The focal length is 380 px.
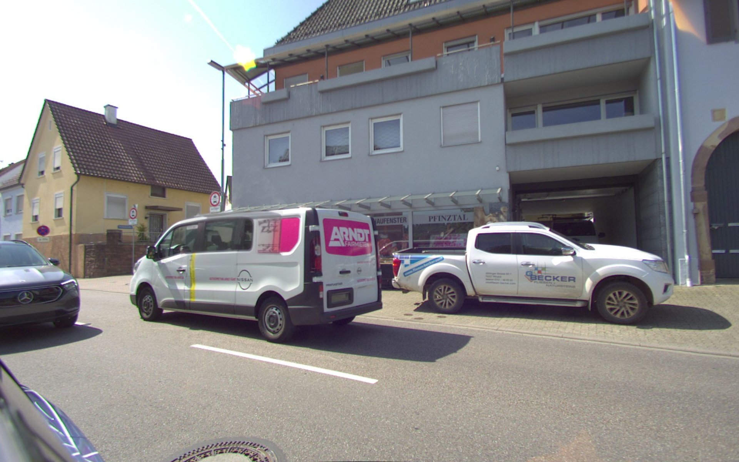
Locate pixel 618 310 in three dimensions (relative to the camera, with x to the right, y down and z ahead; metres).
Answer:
(4.46, 1.36, 6.71)

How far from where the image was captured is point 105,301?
11228 mm

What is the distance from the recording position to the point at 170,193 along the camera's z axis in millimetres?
24871

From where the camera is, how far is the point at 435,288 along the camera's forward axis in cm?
605

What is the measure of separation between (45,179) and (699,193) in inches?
1214

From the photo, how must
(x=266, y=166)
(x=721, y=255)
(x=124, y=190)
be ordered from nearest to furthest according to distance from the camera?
(x=721, y=255)
(x=266, y=166)
(x=124, y=190)

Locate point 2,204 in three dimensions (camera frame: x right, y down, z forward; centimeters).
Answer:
(-3081, -211, 3272)

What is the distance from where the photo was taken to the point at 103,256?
1902 centimetres

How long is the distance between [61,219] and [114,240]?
120 inches

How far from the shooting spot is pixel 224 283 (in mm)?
6173

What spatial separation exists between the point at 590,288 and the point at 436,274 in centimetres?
304

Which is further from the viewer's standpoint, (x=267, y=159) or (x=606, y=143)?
(x=267, y=159)

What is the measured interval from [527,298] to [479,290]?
904 millimetres

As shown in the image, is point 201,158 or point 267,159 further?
point 201,158

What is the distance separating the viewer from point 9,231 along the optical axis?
27493 mm

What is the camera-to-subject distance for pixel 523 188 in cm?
1298

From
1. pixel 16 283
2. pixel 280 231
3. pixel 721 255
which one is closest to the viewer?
pixel 280 231

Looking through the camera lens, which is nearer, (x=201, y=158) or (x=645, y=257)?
(x=645, y=257)

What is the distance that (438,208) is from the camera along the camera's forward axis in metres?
12.0

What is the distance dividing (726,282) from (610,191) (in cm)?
500

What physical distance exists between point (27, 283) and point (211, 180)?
23399mm

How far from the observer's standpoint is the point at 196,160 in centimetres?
2961

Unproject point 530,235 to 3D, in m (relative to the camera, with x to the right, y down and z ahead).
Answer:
(3.24, 0.10, 7.48)
